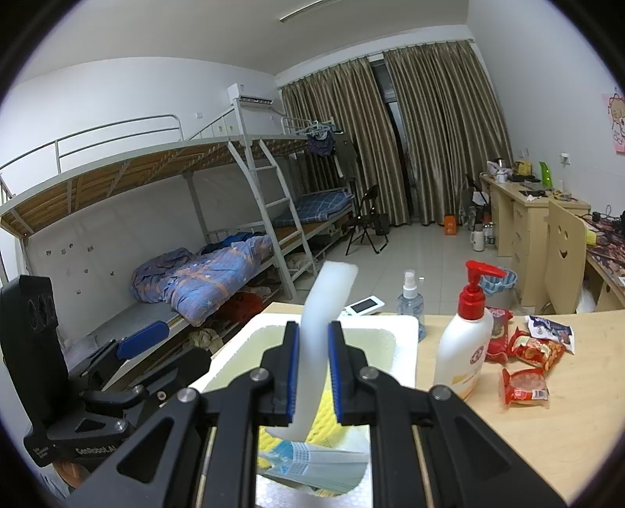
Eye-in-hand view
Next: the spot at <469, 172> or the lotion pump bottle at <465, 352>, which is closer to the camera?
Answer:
Looks like the lotion pump bottle at <465, 352>.
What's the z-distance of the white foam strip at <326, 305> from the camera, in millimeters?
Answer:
The depth is 132 millimeters.
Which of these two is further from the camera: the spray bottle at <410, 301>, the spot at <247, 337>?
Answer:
The spray bottle at <410, 301>.
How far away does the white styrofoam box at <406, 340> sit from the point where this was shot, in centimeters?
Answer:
The camera is 17.2 centimeters from the white styrofoam box at <406, 340>.
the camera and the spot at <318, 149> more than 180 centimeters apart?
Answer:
yep
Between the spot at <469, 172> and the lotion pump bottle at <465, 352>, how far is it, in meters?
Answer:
Around 3.468 meters, point to point.
